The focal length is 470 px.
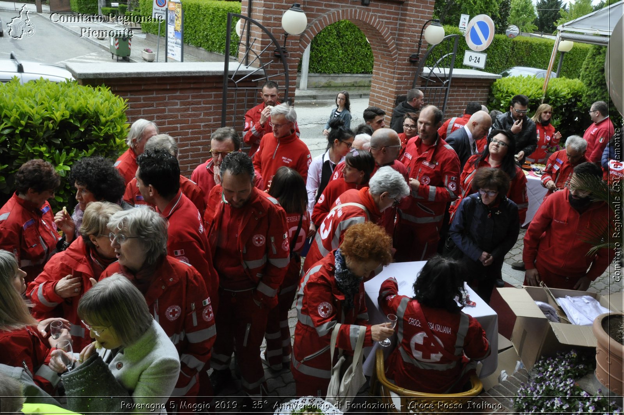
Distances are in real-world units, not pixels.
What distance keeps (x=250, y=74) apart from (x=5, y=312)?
6074mm

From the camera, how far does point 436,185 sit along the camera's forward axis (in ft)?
17.0

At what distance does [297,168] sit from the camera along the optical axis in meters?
5.41

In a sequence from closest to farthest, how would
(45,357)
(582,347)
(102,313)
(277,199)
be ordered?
(102,313) < (45,357) < (582,347) < (277,199)

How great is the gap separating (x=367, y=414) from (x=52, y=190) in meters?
2.90

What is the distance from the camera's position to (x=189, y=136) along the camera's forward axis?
7.61 meters

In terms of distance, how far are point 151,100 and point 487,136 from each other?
189 inches

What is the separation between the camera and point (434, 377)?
3104 mm

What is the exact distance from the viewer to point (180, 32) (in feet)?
28.5

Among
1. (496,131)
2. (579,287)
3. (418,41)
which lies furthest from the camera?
(418,41)

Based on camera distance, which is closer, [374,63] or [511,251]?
[511,251]

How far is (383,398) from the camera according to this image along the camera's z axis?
317 centimetres

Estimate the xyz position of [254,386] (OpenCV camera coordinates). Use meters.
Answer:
(-0.44, 1.38, 3.61)

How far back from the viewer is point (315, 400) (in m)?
2.60

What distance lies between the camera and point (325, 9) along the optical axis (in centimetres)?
841

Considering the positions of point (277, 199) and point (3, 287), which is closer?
point (3, 287)

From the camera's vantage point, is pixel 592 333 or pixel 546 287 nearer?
pixel 592 333

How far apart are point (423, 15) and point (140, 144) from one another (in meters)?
7.41

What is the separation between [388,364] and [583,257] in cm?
252

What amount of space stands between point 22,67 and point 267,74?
3.81 m

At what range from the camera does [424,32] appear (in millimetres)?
9781

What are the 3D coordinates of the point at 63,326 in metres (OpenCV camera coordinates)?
(-1.38, 0.66, 2.60)

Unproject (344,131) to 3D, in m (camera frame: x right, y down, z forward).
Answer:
(0.35, -0.82, 5.04)
